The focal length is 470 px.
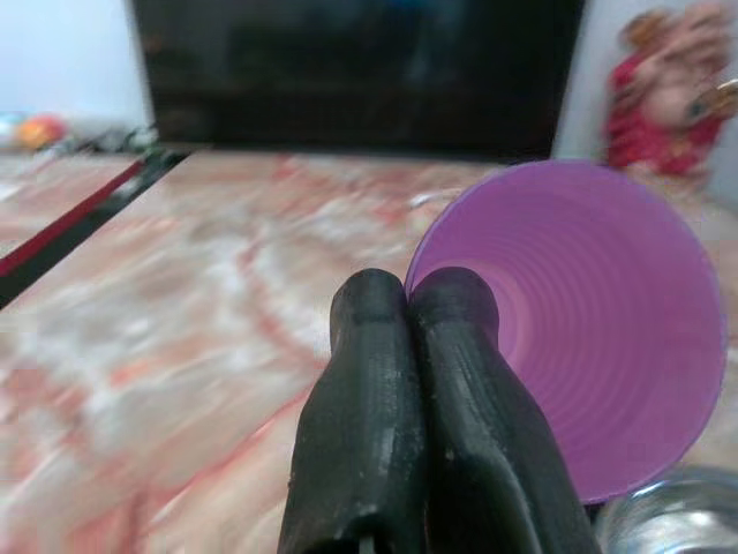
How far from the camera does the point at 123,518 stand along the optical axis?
0.835 feet

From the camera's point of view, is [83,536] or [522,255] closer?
[522,255]

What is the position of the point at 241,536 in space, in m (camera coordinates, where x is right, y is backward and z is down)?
(-0.069, -0.250, 0.138)

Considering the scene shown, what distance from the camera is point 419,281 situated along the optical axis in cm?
11.7

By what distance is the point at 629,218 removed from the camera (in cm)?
11.8

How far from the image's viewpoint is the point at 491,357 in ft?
0.24

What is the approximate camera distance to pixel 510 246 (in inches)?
5.70

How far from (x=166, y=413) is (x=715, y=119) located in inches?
52.60

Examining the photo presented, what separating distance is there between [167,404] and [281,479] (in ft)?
0.34

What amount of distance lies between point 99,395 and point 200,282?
0.15 m

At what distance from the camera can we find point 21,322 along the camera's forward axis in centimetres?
39.5

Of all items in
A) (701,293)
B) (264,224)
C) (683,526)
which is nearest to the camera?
(701,293)

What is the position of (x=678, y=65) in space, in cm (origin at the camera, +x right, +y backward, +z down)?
(70.4, -106.1, -48.6)

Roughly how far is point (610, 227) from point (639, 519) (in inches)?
6.80

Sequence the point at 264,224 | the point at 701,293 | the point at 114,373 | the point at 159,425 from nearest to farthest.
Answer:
the point at 701,293, the point at 159,425, the point at 114,373, the point at 264,224

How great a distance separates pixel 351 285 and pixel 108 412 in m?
0.28

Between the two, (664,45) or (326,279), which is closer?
(326,279)

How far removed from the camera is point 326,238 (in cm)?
55.5

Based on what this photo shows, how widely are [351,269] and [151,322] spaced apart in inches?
7.75

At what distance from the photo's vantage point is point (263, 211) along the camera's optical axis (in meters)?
0.61

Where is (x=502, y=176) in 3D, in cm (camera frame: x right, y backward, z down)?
(3.2, -11.5, -2.5)

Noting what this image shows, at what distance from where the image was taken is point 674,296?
11.6 centimetres

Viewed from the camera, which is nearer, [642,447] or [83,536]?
[642,447]
